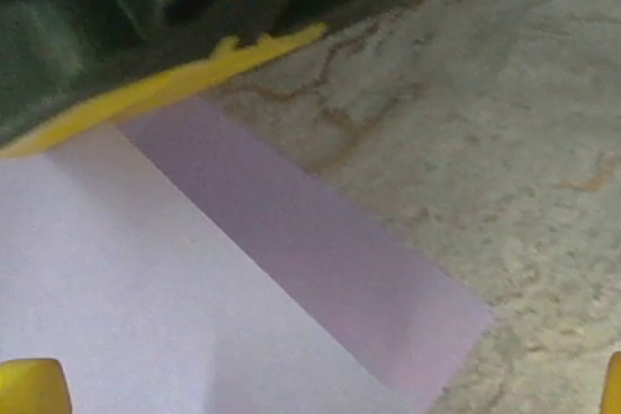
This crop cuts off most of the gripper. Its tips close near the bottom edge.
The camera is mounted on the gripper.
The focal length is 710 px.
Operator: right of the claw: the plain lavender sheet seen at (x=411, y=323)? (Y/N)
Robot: Y.
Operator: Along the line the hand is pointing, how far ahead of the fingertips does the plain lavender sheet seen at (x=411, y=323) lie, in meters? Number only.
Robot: 0.043
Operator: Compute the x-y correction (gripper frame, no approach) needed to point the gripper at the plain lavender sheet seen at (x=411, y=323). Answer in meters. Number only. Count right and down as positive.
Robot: (0.016, 0.024)
